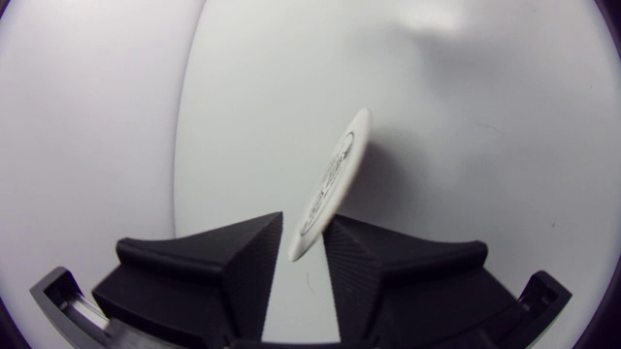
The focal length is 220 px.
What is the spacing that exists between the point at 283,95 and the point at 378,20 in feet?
0.416

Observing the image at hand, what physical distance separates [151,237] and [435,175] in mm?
764

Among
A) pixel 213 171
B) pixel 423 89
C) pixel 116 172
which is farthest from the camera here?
pixel 116 172

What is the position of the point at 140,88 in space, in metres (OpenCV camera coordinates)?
(-0.469, -0.202, 0.500)

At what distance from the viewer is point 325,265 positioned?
0.587 ft

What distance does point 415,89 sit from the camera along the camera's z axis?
13.5cm

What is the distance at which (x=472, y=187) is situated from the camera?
0.343 feet

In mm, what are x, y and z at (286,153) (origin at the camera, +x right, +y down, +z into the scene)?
(-14, -4, 224)

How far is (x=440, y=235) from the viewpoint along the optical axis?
0.380ft

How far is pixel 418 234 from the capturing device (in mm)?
127

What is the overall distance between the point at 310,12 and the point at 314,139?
15.1 centimetres

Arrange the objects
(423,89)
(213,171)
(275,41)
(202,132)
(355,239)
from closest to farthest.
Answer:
(355,239) < (423,89) < (275,41) < (213,171) < (202,132)

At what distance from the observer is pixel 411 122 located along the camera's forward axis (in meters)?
0.136

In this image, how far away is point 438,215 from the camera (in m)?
0.119

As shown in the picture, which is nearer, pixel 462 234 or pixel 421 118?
pixel 462 234

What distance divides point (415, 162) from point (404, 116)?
33 millimetres

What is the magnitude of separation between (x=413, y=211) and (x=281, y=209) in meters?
0.134

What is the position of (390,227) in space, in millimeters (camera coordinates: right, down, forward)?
(64, 50, 142)

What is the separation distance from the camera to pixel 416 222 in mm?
129

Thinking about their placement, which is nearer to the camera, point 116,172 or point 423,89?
point 423,89

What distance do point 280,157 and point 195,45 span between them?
0.558 m

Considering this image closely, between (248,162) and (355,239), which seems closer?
(355,239)

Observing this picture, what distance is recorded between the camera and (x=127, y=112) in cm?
48.5
